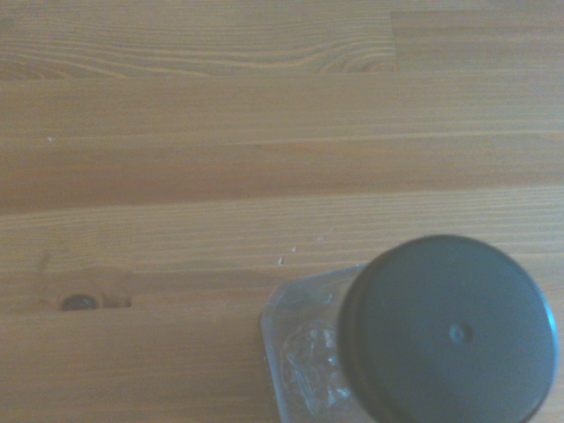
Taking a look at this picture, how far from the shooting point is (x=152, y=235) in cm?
30.2

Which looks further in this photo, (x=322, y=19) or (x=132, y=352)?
(x=322, y=19)

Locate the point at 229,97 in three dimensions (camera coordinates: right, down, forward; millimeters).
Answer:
(-31, -75, 332)

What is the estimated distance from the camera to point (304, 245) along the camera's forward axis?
0.305 meters

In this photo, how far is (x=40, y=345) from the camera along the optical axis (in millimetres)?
279

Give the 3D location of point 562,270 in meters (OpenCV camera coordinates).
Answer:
(0.163, 0.031, 0.311)

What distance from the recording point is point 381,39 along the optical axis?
1.154 feet

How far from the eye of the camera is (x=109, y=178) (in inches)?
12.25

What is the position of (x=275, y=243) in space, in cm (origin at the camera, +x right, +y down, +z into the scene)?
(-0.2, 1.5, 30.4)

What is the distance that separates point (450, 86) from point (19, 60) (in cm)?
27.0

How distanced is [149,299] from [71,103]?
0.131m

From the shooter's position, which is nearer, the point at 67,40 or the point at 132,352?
the point at 132,352

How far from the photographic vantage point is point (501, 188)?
32.4 centimetres

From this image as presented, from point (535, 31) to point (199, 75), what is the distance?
0.742ft

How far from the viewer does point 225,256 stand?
0.300 metres

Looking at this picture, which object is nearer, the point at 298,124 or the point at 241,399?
the point at 241,399

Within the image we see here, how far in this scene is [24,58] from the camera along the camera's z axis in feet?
1.090

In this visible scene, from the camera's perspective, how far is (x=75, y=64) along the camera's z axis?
33.3cm

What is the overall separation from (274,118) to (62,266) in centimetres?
15.0

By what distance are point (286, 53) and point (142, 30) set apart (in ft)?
0.306

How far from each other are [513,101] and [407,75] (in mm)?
69
